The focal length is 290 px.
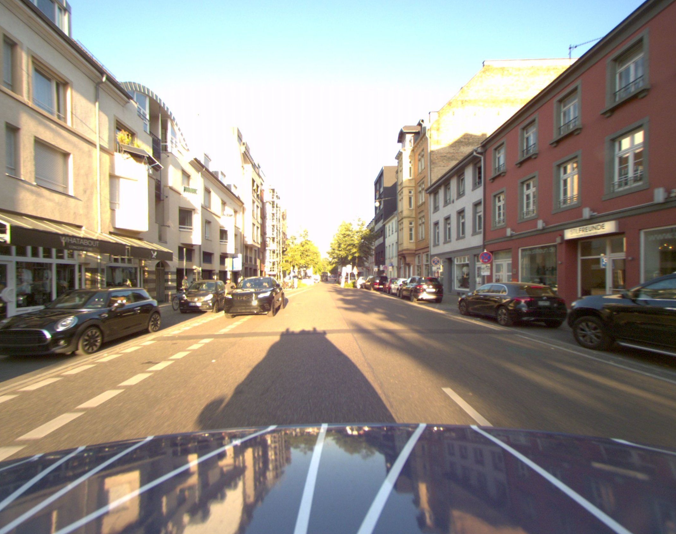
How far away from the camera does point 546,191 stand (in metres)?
13.8

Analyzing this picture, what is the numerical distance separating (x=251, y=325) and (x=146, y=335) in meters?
3.30

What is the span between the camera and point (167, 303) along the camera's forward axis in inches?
710

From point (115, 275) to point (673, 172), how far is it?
70.1 feet

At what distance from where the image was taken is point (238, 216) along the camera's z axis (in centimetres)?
3346

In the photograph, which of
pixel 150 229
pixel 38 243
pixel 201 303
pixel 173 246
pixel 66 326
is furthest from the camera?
pixel 173 246

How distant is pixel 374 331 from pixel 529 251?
37.6 feet

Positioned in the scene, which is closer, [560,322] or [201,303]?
[560,322]

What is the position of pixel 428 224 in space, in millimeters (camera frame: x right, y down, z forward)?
(8652, -4112, 28755)

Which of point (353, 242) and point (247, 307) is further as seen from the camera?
point (353, 242)

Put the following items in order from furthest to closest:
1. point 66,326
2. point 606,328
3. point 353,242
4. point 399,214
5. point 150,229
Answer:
point 353,242 → point 399,214 → point 150,229 → point 606,328 → point 66,326

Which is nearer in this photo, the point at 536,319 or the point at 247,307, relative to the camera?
the point at 536,319

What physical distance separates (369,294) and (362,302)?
7554 millimetres

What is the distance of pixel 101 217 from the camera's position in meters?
12.5

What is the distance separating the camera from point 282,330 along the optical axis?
29.7 feet

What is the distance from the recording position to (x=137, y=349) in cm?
714

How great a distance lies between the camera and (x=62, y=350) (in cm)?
550

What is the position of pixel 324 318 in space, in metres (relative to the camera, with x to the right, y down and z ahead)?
(-0.58, 2.04, 11.25)

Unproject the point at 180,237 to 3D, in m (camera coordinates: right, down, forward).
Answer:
(-10.89, -1.98, 19.60)

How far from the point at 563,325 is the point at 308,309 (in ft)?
33.1

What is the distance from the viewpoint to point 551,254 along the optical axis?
577 inches

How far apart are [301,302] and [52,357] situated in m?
13.4

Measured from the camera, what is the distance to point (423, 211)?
98.8 feet
